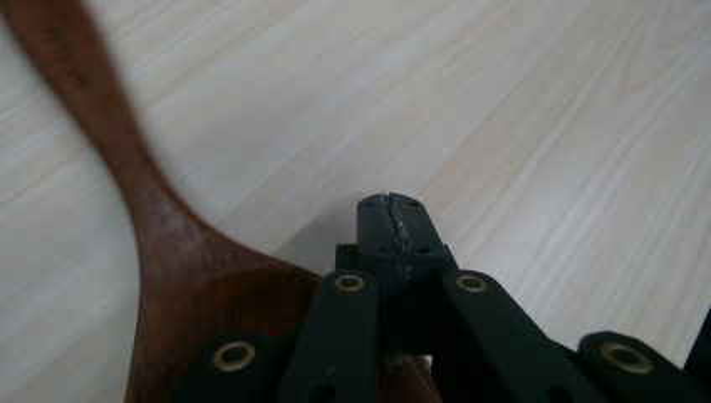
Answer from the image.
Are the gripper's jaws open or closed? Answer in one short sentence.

The gripper's jaws are closed, with their tips together.

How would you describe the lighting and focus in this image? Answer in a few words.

Dim lighting, slightly soft focus

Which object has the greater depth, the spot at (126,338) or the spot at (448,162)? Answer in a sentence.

Seen from the camera, of the spot at (126,338) and the spot at (448,162) the further one is the spot at (448,162).

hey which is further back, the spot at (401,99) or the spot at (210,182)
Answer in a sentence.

Of the spot at (401,99) and the spot at (210,182), the one farther from the camera is the spot at (401,99).

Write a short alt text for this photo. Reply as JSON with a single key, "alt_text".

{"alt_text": "A black robot gripper over a brown wooden utensil on a pale wood-grain surface"}

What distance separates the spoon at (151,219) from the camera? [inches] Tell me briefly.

The scene depth at the spoon at (151,219) is 3.5 inches.

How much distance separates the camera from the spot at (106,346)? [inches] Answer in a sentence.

The distance between the lens and the spot at (106,346) is 3.8 inches.

